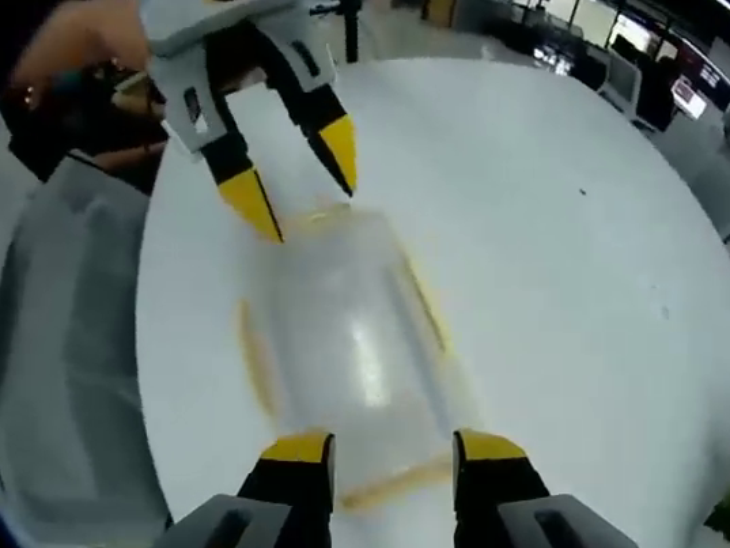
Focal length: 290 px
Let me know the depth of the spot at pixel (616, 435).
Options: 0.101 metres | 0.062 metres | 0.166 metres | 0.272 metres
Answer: 0.166 metres
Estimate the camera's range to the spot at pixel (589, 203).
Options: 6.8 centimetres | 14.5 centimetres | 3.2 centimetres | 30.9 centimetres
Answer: 30.9 centimetres
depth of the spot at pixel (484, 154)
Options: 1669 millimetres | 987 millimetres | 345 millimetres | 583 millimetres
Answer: 345 millimetres
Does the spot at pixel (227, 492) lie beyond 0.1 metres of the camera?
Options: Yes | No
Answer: Yes
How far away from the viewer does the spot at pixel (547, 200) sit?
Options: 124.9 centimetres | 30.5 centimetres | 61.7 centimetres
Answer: 30.5 centimetres
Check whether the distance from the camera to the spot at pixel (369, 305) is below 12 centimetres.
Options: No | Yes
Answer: No
